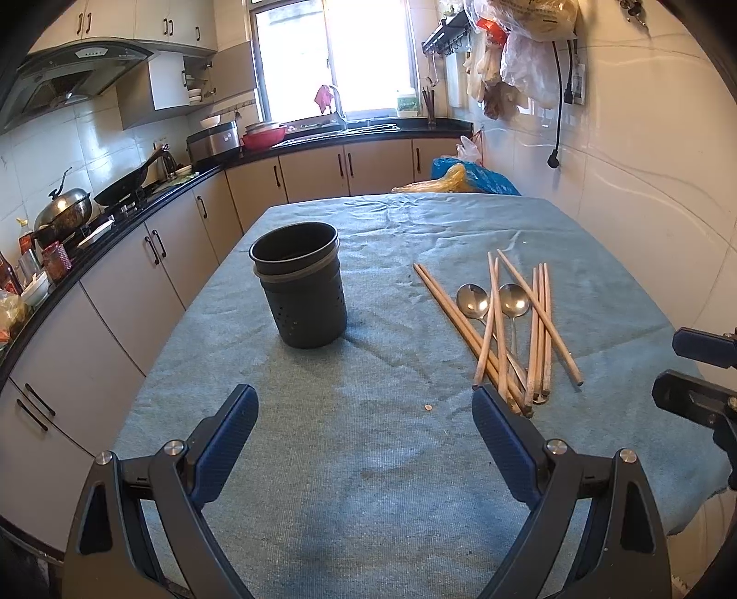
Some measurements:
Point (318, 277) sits 23.1 centimetres from the camera.
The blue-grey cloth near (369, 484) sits 16.8 centimetres from the camera.
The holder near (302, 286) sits 22.8 centimetres from the camera.
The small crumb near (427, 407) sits 21.5 centimetres from the camera.
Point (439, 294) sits 31.7 centimetres from the camera.
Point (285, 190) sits 149.6 centimetres from the camera.
